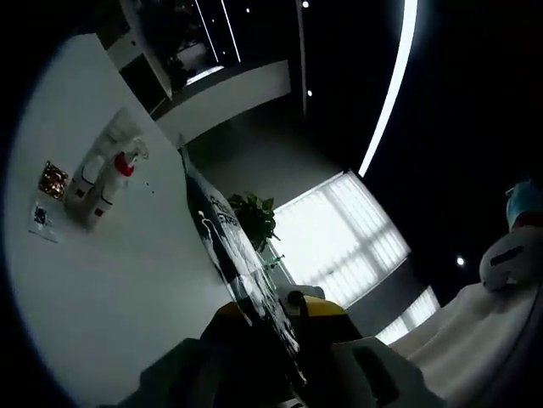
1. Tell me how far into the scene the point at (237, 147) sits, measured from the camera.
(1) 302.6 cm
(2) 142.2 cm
(1) 302.6 cm
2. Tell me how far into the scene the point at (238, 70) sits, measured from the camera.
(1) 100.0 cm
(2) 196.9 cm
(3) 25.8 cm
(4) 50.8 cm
(2) 196.9 cm
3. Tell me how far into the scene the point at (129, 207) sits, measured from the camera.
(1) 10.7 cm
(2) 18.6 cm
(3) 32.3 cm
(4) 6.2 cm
(3) 32.3 cm
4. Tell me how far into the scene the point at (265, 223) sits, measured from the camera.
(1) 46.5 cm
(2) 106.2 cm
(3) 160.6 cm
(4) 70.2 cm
(2) 106.2 cm
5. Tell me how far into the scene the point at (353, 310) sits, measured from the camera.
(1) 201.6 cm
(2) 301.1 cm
(1) 201.6 cm
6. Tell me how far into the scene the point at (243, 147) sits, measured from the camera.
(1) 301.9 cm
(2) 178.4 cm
(1) 301.9 cm
